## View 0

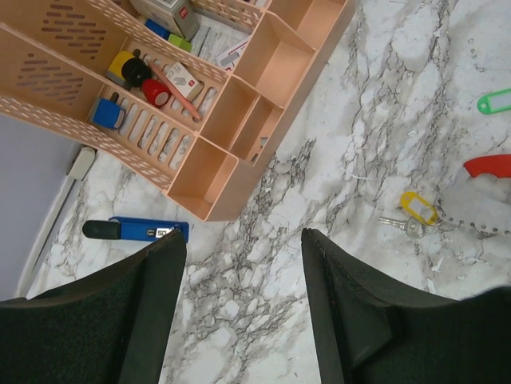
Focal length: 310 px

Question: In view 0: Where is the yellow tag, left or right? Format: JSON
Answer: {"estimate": "right"}

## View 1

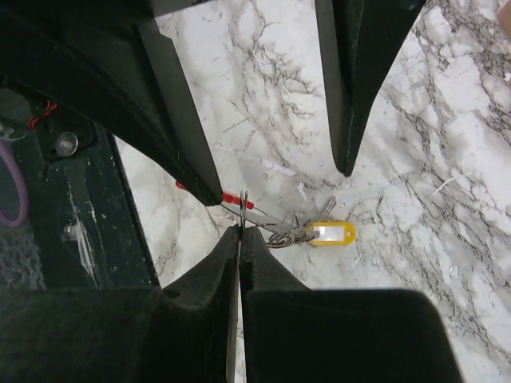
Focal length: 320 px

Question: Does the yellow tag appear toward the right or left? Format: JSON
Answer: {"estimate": "right"}

